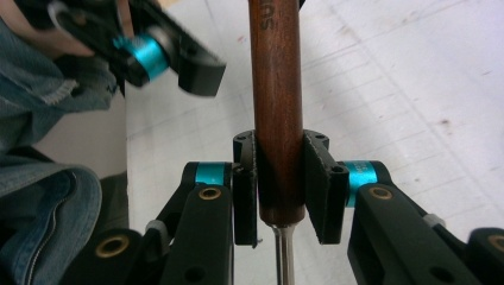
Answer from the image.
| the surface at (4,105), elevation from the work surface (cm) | 7.5 |
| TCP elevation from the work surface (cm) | 8.7 |
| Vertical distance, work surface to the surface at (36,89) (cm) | 7.8 |
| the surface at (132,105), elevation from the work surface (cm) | 0.0 |
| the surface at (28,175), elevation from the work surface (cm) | 2.3 |
